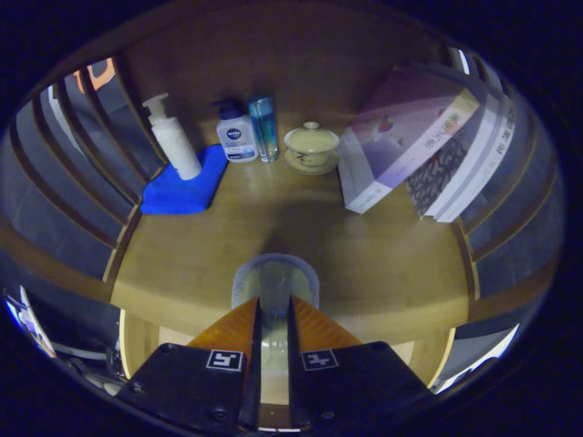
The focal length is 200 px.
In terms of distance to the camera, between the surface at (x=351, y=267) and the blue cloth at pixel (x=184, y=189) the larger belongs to the blue cloth at pixel (x=184, y=189).
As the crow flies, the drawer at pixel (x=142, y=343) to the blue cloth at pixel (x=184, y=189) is 31.4 cm.
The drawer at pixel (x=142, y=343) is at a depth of 17.6 cm.
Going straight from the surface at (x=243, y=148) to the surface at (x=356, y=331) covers 33.8 cm.
